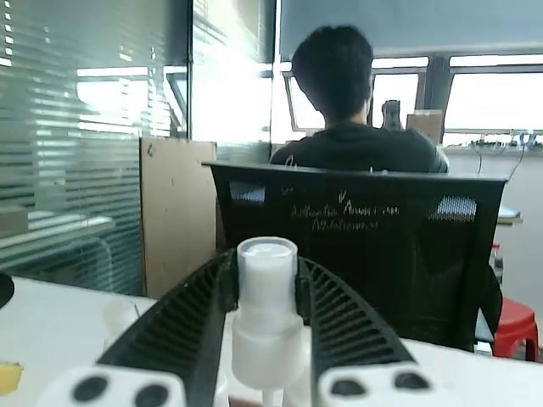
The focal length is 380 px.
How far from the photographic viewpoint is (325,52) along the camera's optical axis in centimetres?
84.6

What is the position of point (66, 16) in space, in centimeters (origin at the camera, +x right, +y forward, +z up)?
(-55.6, 100.0, 49.0)

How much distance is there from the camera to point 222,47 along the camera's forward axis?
5.386ft

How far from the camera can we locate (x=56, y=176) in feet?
3.334

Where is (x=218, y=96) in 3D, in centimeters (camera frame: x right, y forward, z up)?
(-26.2, 164.4, 46.2)

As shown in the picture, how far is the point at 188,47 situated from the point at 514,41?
5.066ft

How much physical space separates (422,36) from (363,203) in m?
1.727

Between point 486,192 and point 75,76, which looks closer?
point 486,192

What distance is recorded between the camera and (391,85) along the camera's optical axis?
6.840ft

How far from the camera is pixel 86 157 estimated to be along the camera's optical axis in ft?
3.592

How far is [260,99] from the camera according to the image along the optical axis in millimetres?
1984

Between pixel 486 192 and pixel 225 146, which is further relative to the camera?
pixel 225 146

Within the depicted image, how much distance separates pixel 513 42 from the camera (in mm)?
1848

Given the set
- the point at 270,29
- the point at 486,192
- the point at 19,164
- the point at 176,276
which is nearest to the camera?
the point at 486,192

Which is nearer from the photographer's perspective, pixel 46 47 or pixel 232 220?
pixel 232 220

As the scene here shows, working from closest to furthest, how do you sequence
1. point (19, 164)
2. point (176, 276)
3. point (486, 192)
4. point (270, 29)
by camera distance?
point (486, 192) < point (19, 164) < point (176, 276) < point (270, 29)

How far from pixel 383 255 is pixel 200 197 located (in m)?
1.015

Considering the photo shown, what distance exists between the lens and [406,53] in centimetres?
200.6

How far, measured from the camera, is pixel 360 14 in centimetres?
202.7

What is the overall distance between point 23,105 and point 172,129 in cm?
53.5

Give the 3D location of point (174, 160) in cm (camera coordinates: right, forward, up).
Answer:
(-36.3, 132.3, 14.9)

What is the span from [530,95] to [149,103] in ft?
5.896

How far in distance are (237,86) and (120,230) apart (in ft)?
2.922
